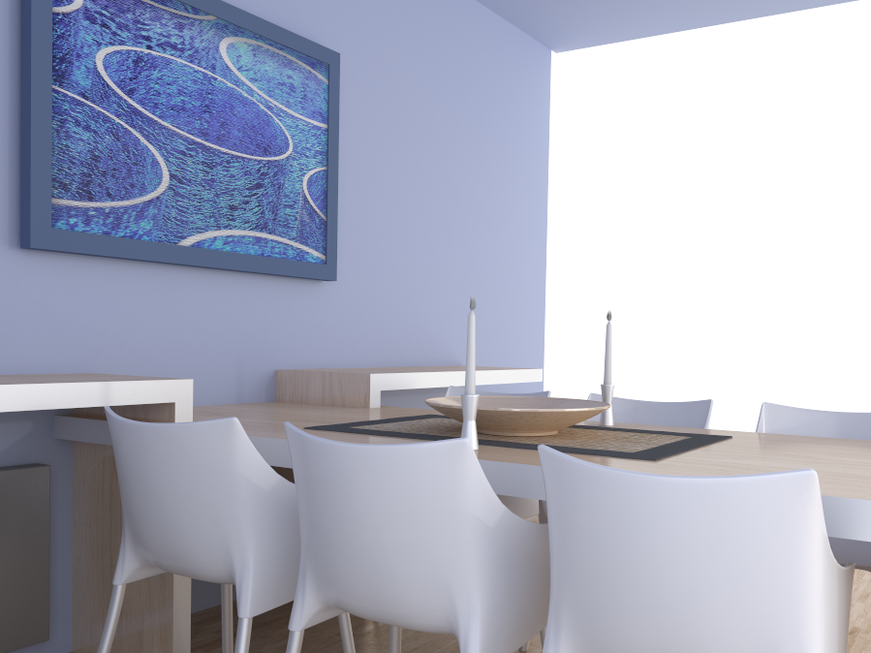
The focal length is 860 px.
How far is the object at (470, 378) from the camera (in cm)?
192.2
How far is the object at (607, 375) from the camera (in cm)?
257.3
